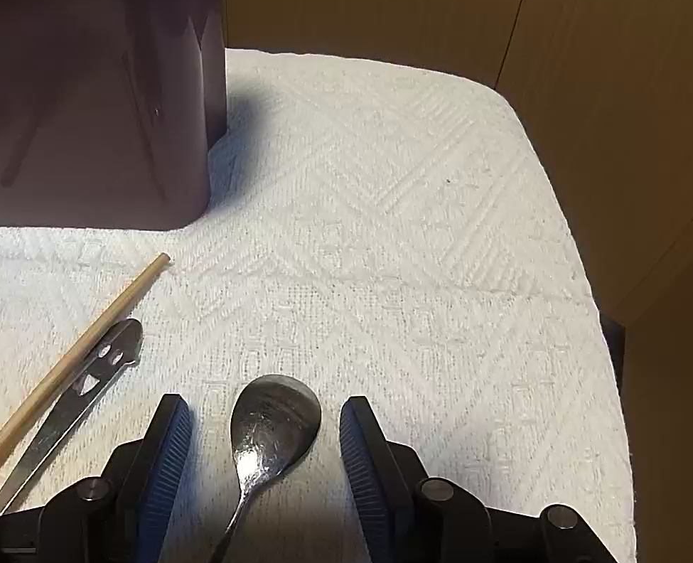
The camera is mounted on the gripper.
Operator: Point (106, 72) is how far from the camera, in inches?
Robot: The camera is 3.9 in from point (106, 72).
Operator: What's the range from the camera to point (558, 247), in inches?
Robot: It's about 7.3 in away.
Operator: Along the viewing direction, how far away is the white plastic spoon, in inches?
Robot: I don't see the white plastic spoon anywhere in the frame.
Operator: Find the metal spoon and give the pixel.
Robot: (271, 427)
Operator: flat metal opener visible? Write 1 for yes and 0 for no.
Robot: 1
